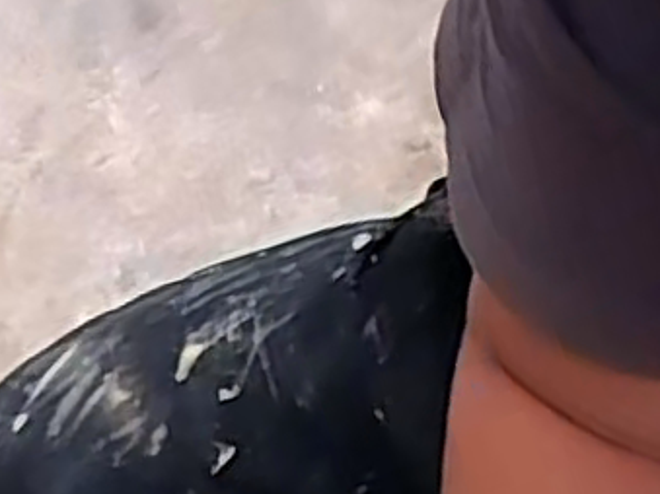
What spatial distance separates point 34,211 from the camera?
0.87 m

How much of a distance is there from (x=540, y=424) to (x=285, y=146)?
596mm

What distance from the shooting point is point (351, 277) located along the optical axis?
541 millimetres

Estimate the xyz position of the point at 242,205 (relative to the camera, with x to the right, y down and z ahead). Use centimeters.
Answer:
(-6.6, -3.1, 90.7)

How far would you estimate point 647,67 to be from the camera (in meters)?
0.25

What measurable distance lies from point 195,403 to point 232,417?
0.02 meters

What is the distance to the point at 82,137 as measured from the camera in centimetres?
90.3

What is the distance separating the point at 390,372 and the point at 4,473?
0.19m

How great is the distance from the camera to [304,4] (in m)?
1.01

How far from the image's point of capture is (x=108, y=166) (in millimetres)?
893

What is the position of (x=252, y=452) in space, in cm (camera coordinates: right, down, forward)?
(-3.4, 8.9, 53.0)

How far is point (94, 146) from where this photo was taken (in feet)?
2.95

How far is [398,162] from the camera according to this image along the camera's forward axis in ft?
3.11

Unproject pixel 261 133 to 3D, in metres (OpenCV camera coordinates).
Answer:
(-0.053, -0.088, 0.940)

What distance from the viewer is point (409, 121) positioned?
3.172ft

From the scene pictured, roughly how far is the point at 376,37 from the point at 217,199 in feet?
0.69

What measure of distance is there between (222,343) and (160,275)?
0.33m

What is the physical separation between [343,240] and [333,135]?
380 mm
